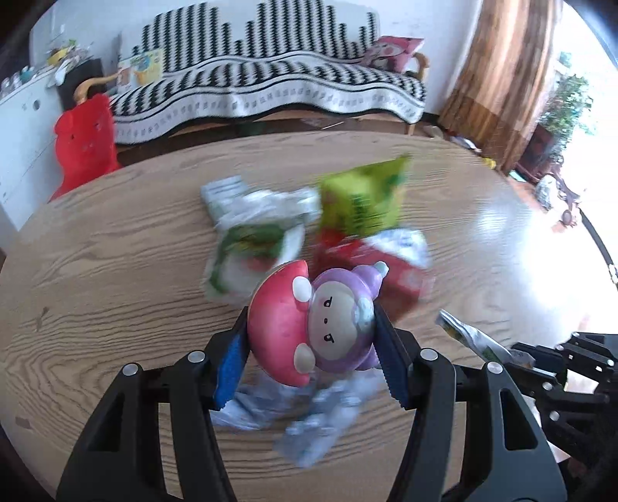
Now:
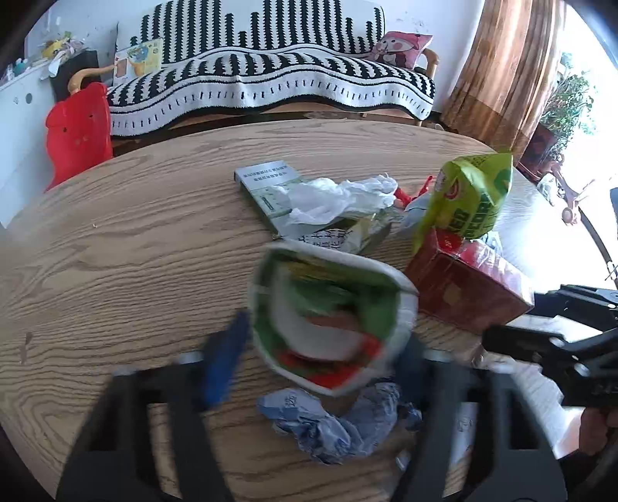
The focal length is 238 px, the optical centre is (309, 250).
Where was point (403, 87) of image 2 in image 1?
[391, 91]
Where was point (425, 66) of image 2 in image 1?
[417, 70]
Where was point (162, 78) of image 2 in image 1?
[162, 89]
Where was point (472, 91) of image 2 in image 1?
[470, 93]
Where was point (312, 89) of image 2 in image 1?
[301, 97]
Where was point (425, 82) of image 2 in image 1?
[415, 86]
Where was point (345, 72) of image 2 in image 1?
[333, 80]
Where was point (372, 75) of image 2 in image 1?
[360, 82]
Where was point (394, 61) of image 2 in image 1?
[386, 65]
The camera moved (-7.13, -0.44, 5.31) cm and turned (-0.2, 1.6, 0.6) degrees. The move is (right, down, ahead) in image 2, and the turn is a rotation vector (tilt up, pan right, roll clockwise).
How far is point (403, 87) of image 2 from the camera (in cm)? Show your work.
Same point in image 1: (391, 91)
Lens distortion: too large to triangulate
Depth by eye ≈ 79.3 cm
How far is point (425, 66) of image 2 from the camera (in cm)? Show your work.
Same point in image 1: (417, 70)
Lens distortion: too large to triangulate
Depth by eye ≈ 83.5 cm
